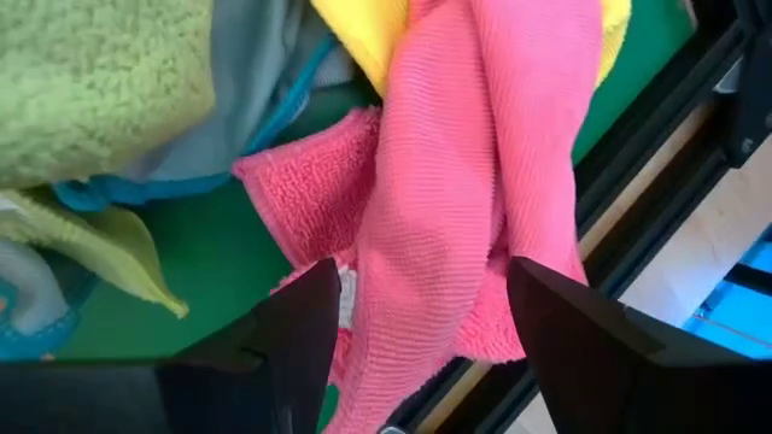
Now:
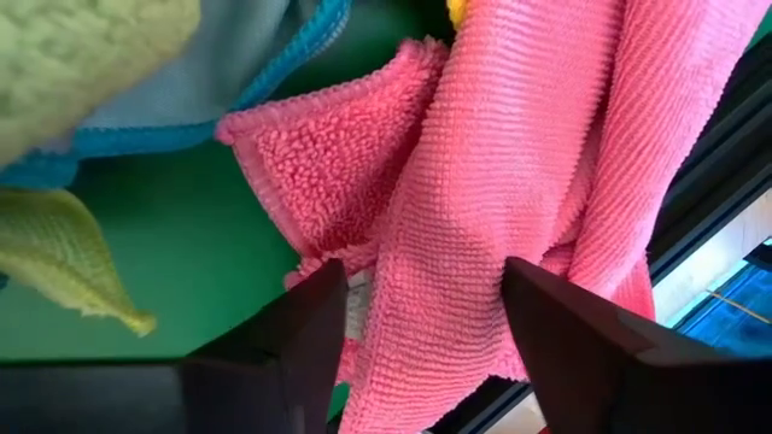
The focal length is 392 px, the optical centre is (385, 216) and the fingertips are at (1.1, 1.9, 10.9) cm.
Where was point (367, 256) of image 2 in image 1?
[348, 257]
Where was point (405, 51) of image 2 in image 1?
[352, 113]
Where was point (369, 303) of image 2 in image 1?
[356, 293]
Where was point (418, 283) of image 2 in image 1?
[392, 274]
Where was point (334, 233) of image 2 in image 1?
[318, 248]
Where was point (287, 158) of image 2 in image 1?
[278, 185]
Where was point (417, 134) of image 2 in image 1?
[372, 167]
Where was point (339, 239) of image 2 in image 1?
[322, 253]
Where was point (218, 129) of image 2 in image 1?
[233, 168]
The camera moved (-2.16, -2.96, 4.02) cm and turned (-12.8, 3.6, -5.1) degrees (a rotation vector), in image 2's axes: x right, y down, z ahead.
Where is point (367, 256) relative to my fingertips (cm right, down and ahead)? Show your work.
Same point in image 1: (348, 257)
Lens distortion: small
Corrected for the turn = (348, 257) rotated by (12.8, -3.6, 5.1) degrees = (323, 164)
Disparity in y = 164 - 256 = -92 px
Pixels from centre = 164 - 216 = -52 px
Depth = (focal length * move down - pixels from centre * move ahead) / disparity = (392 * (-2.96) - (-52) * 4.02) / (-92) = (-1160.32 - (-209.04)) / (-92) = -951.28 / (-92) = 10.3 cm
Right of the camera = (x - centre x) * depth / focal length = (367 - 385) * 10.3 / 392 = -0.5 cm
Down from the camera = (y - centre y) * depth / focal length = (256 - 216) * 10.3 / 392 = 1.1 cm
Offset = (right, down, depth) - fingertips = (-0.5, 1.1, 10.3) - (1.1, 1.9, 10.9) = (-1.6, -0.8, -0.6) cm
Between the fingers? yes
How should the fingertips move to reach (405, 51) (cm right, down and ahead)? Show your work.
Same point in image 1: (352, 113)
Lens distortion: small
Corrected for the turn = (352, 113) rotated by (12.8, -3.6, 5.1) degrees = (337, 7)
Disparity in x = 337 - 405 = -68 px
Pixels from centre = 337 - 385 = -48 px
Depth = (focal length * move right - pixels from centre * move ahead) / disparity = (392 * (-2.16) - (-48) * 4.02) / (-68) = (-846.72 - (-192.96)) / (-68) = -653.76 / (-68) = 9.6 cm
Right of the camera = (x - centre x) * depth / focal length = (405 - 385) * 9.6 / 392 = 0.5 cm
Down from the camera = (y - centre y) * depth / focal length = (51 - 216) * 9.6 / 392 = -4.0 cm
Offset = (right, down, depth) - fingertips = (0.5, -4.0, 9.6) - (1.1, 1.9, 10.9) = (-0.6, -5.9, -1.3) cm
Between the fingers? no
